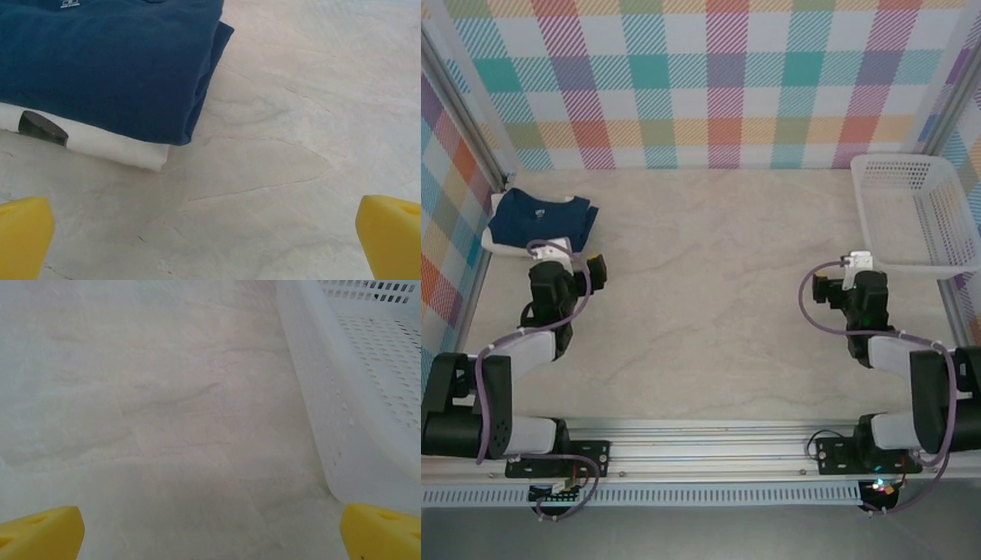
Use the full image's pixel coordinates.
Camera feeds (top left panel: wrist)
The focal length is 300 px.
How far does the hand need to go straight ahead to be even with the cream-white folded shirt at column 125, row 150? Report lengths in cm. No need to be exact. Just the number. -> 10
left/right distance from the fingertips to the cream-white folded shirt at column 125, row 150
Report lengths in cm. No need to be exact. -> left: 5
